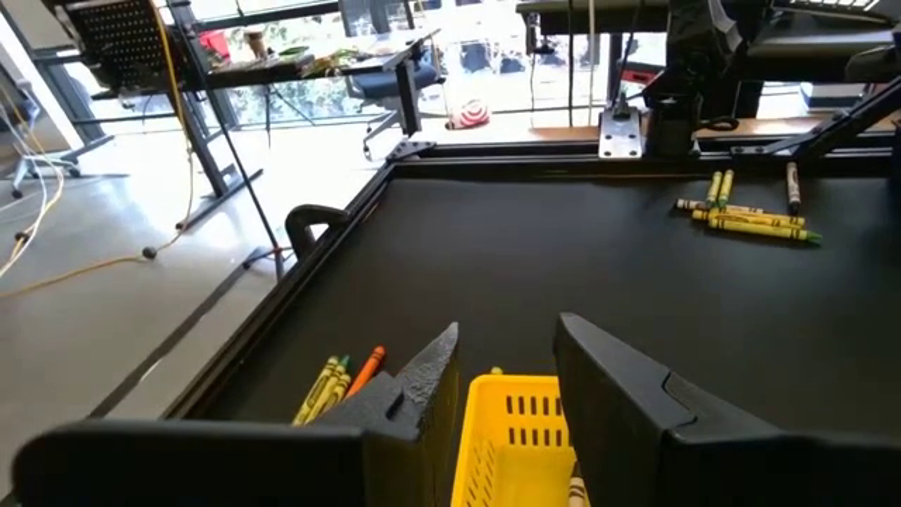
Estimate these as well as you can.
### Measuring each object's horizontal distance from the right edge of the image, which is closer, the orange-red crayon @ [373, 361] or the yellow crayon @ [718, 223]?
The yellow crayon

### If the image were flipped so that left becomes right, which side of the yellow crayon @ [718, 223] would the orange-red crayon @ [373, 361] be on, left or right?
Right

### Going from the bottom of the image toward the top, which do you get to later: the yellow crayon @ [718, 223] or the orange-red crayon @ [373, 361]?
The yellow crayon

